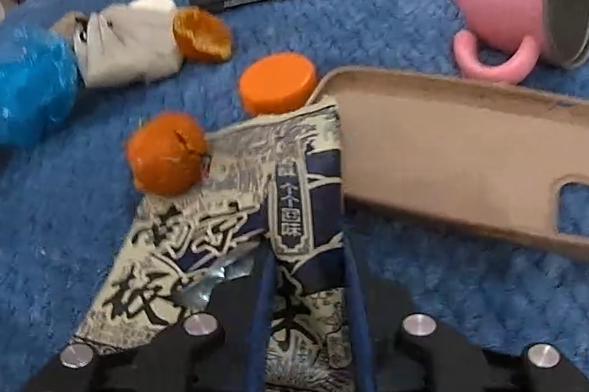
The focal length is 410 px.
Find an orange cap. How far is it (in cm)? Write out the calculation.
Location: (278, 83)
Edge pixels: (240, 93), (316, 74)
Span in pixels = √((316 − 240)² + (93 − 74)²) = 78 px
True span ≈ 3.9 cm
Distance from the camera = focal length × true span ÷ span in pixels = 410 × 3.9 ÷ 78 = 20.5 cm
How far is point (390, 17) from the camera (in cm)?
25.4
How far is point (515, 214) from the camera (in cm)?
13.3
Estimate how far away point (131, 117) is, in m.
0.221
